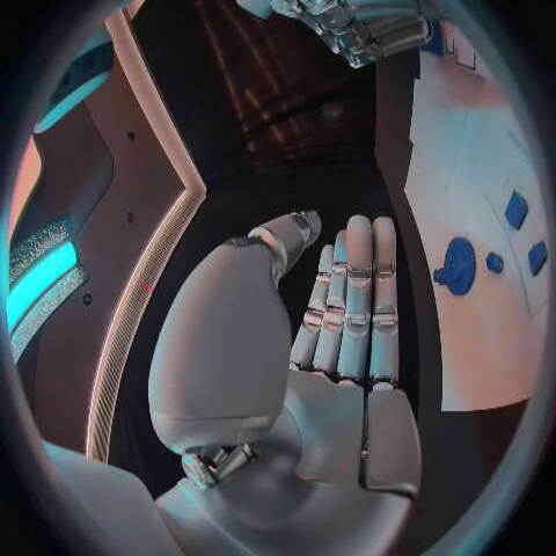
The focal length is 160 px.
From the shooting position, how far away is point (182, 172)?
1.639 metres

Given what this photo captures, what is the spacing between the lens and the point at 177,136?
4.574 feet

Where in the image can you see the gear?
(458,264)
